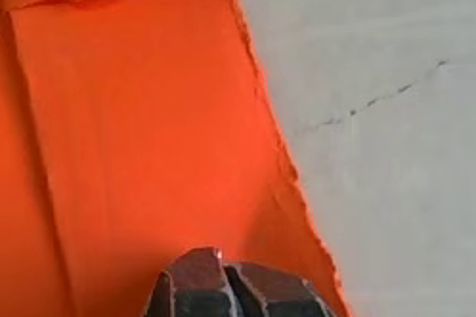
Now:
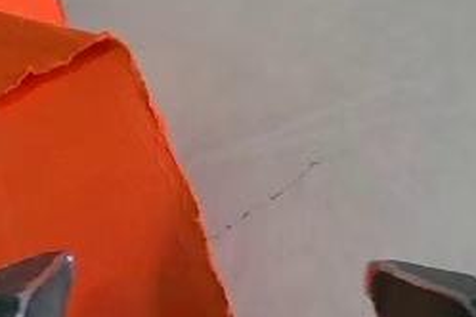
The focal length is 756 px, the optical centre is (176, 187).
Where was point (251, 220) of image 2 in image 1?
[369, 108]
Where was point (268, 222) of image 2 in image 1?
[388, 114]
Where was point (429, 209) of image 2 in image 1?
out of view
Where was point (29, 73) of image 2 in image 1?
moved
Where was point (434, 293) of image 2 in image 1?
on the gripper
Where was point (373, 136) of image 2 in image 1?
out of view
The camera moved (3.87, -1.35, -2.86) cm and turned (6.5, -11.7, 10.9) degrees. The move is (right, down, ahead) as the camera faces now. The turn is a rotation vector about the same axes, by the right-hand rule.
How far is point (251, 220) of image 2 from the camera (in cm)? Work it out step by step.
Match in image 1: (369, 108)
Lens distortion: small
With the camera's turn undone = (369, 108) rotated by (-6.5, 11.7, -10.9) degrees = (530, 138)
Shift in x = 530 - 251 = 279 px
Pixels from centre = 530 - 176 = 354 px
Depth = (focal length × move right - pixels from centre × move ahead) / shift = (756 × 3.87 - 354 × (-2.86)) / 279 = (2925.72 - (-1012.44)) / 279 = 3938.16 / 279 = 14.1 cm
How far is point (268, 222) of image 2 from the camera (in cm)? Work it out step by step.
Match in image 1: (388, 114)
Lens distortion: small
With the camera's turn undone = (388, 114) rotated by (-6.5, 11.7, -10.9) degrees = (553, 140)
Shift in x = 553 - 268 = 285 px
Pixels from centre = 553 - 176 = 377 px
Depth = (focal length × move right - pixels from centre × move ahead) / shift = (756 × 3.87 - 377 × (-2.86)) / 285 = (2925.72 - (-1078.22)) / 285 = 4003.94 / 285 = 14.0 cm
